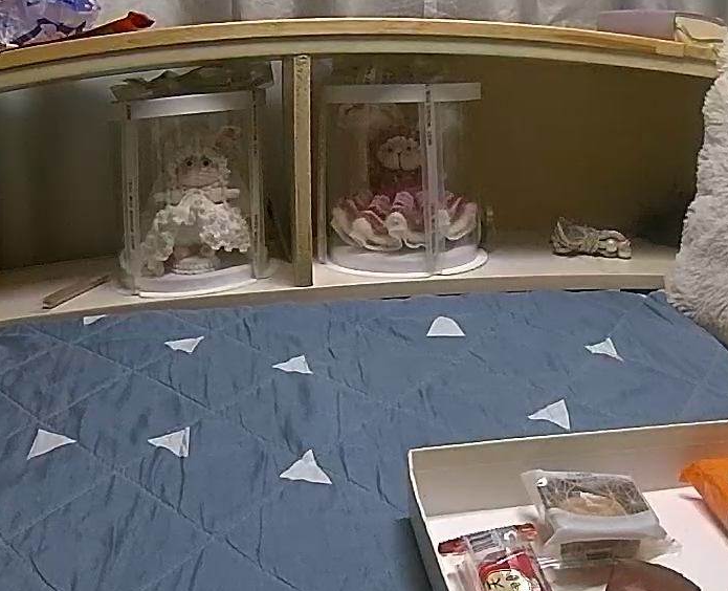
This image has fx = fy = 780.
### Find a quilted blue blanket. Give the pixel, then the depth in cm.
(97, 469), 54.2 cm

### Check whether the camera can see a wooden shelf.
yes

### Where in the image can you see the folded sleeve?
I can't tell, because I don't see any folded sleeve.

